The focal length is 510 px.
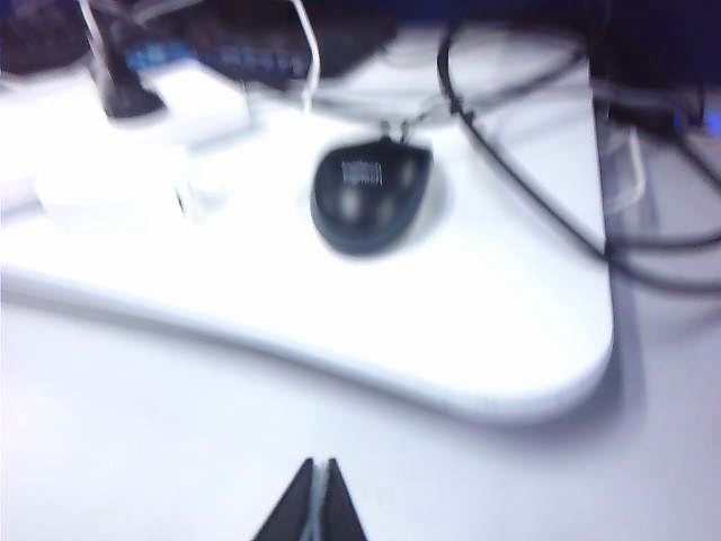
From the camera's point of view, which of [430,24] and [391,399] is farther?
[430,24]

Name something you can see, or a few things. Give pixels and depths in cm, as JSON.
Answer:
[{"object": "socket", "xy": [201, 107], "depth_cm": 36.1}, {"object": "charger", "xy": [105, 195], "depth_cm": 27.4}]

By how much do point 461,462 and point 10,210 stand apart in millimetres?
288

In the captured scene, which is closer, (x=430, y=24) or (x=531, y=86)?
(x=531, y=86)

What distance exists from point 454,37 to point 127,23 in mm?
336

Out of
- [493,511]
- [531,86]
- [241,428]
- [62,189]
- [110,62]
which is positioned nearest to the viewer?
[493,511]

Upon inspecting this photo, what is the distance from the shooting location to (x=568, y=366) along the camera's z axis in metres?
0.196

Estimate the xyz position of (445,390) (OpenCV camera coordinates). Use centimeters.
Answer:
(3.0, 4.6, 19.4)

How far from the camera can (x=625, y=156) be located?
40.8 centimetres

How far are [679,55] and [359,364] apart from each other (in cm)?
49.7

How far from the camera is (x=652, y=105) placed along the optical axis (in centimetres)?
43.5

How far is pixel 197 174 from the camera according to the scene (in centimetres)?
33.7

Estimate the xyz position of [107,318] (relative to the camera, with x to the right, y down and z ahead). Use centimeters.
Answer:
(-15.0, 2.9, 29.7)

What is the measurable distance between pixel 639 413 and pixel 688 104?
377mm

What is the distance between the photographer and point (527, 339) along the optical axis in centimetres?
20.7

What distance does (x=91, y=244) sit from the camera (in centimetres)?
27.9

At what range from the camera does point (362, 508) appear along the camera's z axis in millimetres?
213

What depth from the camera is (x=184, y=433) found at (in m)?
0.239
